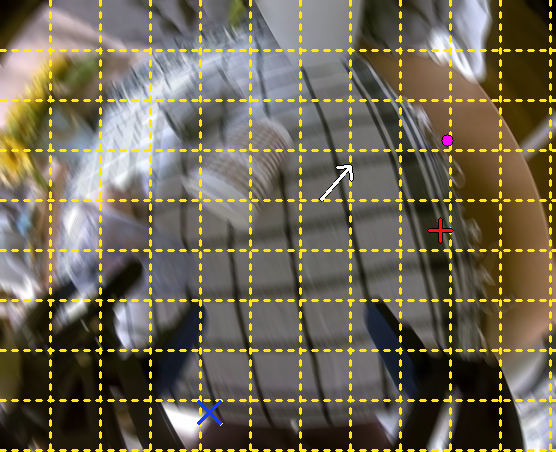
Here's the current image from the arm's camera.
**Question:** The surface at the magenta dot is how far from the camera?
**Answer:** ~19.2 cm

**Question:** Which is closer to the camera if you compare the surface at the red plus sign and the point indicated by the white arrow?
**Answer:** the surface at the red plus sign

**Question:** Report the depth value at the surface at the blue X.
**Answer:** ~17.8 cm

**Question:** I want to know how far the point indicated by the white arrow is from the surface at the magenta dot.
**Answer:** ~13.1 cm

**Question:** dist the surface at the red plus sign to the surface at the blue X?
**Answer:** ~30.7 cm

